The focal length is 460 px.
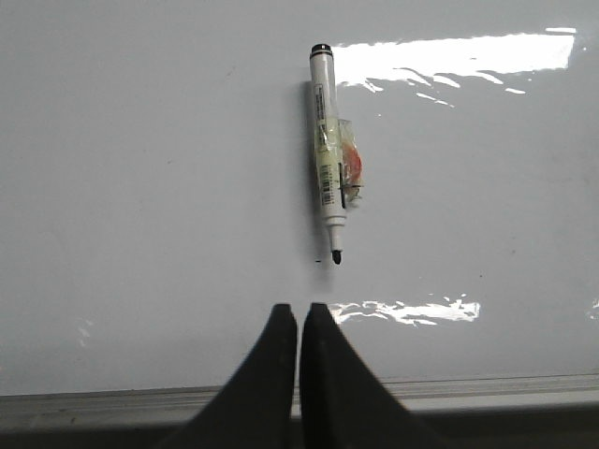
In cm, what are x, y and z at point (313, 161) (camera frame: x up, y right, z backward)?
(2.8, 0.8, -28.6)

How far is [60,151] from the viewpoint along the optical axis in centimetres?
28.2

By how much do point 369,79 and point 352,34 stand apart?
1.34 inches

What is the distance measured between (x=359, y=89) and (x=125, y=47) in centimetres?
15.4

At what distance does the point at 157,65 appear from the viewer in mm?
298

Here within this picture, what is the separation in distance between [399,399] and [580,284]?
128 mm

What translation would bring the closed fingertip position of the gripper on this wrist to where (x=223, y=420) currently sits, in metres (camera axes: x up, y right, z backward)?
(0.003, -0.011, 0.050)

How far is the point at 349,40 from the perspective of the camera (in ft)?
1.01

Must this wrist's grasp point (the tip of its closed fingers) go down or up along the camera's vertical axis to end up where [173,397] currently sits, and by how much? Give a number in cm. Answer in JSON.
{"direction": "down", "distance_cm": 7.0}

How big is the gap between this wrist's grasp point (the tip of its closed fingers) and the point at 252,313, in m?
0.15

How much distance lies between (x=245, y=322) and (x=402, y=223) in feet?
0.36

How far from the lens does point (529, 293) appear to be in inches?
10.77

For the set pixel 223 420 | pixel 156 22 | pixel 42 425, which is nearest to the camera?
pixel 223 420

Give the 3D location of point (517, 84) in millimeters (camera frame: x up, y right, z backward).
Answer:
(79, 142, -304)

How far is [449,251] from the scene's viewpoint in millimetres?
278

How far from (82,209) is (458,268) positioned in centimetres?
22.4

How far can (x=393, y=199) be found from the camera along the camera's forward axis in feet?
0.93

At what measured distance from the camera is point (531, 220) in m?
0.28

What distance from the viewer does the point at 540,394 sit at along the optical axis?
25.5cm

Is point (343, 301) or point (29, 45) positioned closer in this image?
point (343, 301)

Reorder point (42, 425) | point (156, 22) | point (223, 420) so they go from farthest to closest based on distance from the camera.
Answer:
point (156, 22), point (42, 425), point (223, 420)

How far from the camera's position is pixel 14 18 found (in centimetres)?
30.2

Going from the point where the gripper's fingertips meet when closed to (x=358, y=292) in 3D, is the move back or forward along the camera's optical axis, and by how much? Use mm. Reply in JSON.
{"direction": "forward", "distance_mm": 154}

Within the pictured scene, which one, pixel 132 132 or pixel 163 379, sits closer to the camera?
pixel 163 379

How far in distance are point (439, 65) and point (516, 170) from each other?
0.08 meters

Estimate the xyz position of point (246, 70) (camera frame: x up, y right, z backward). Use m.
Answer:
(0.088, -0.035, -0.300)
